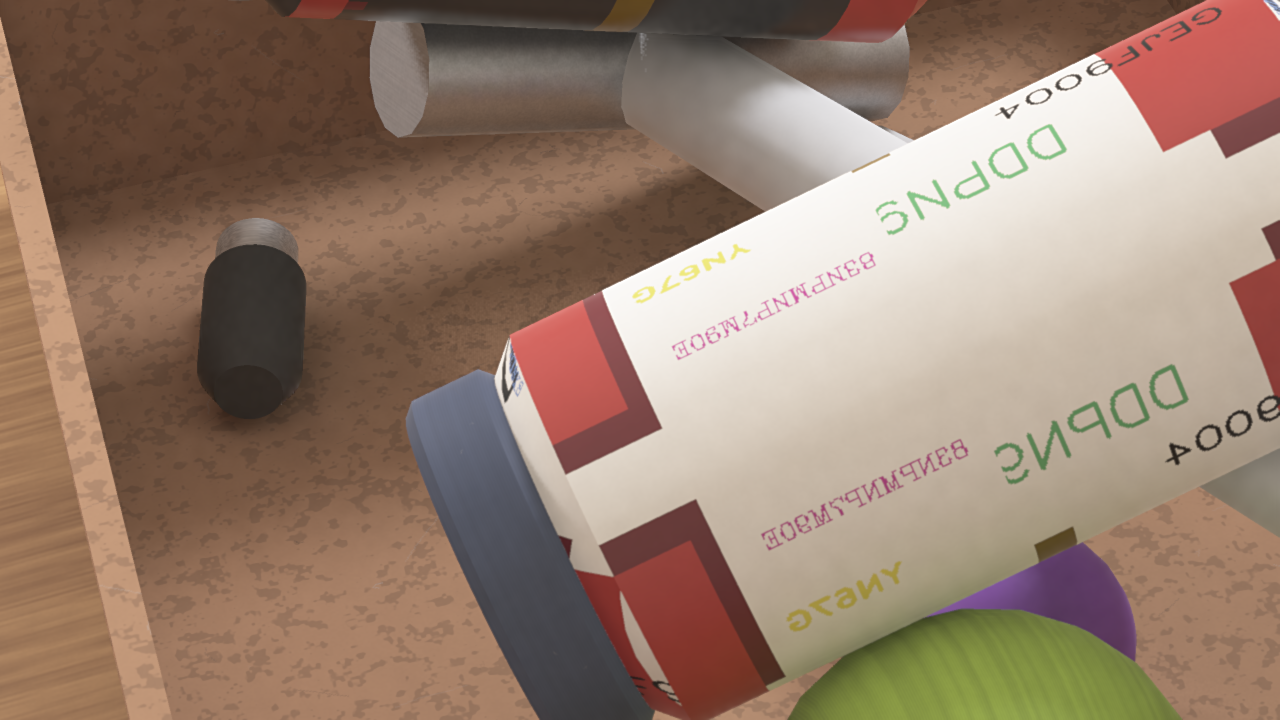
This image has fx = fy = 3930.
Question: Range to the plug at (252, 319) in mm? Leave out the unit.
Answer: 763

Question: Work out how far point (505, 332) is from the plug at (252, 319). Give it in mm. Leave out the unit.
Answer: 54

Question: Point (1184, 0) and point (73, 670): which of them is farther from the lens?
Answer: point (1184, 0)

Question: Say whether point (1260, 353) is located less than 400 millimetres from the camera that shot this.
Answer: No.

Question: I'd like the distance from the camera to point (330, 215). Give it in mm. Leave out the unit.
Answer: 823

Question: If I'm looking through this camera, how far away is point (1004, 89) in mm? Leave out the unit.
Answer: 838

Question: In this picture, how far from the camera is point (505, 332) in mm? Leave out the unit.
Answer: 786

